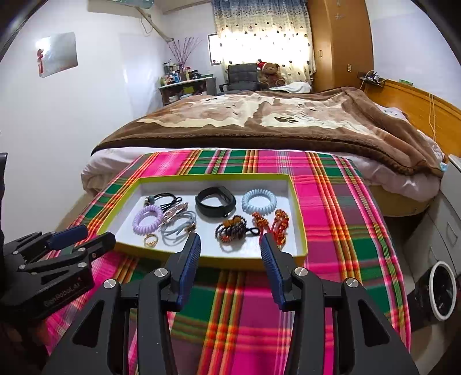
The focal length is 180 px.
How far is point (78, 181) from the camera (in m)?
1.09
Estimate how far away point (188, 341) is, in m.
0.12
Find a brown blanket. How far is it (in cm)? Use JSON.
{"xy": [340, 120], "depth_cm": 84.8}
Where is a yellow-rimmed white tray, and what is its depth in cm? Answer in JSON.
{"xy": [234, 258], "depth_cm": 16.7}
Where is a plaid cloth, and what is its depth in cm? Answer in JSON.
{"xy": [231, 327], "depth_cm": 13.7}
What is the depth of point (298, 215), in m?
0.21
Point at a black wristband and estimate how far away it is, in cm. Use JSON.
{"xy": [221, 211], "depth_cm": 24.7}
